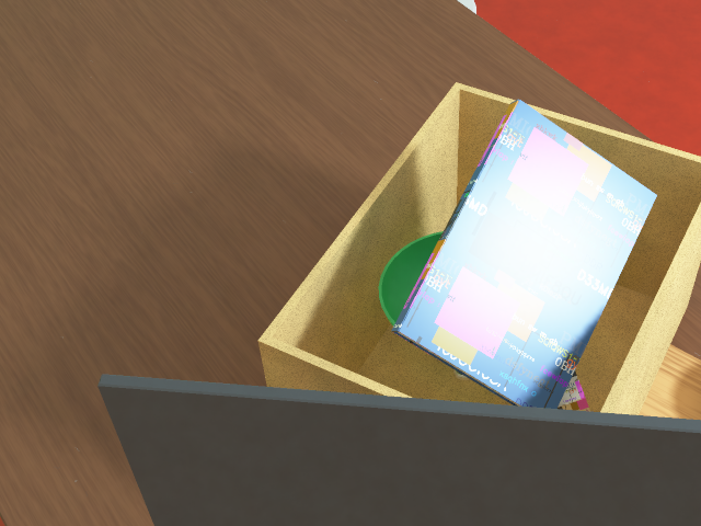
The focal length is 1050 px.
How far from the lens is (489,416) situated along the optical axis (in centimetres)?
54.1

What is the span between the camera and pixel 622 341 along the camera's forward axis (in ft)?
3.83

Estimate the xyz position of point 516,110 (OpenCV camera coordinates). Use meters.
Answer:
(0.152, -0.140, 0.955)

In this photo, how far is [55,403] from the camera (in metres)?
1.16

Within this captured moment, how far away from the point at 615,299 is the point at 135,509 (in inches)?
22.91

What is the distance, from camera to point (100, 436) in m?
1.13

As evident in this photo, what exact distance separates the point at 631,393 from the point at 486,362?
5.53 inches

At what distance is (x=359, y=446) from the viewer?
22.80 inches

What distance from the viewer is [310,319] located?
988 millimetres

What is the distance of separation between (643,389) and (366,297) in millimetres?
297

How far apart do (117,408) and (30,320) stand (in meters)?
0.70

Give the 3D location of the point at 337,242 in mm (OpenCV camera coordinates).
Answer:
(-12, -19, 995)

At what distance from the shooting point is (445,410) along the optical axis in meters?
0.54

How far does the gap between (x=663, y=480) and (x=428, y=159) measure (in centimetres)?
61.3

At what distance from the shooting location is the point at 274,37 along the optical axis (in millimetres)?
1588

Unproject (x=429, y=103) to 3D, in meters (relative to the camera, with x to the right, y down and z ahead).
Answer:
(0.111, -0.224, 1.466)

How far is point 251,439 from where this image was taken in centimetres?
58.9

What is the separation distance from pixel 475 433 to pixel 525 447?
0.03m

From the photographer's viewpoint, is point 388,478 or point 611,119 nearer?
point 388,478
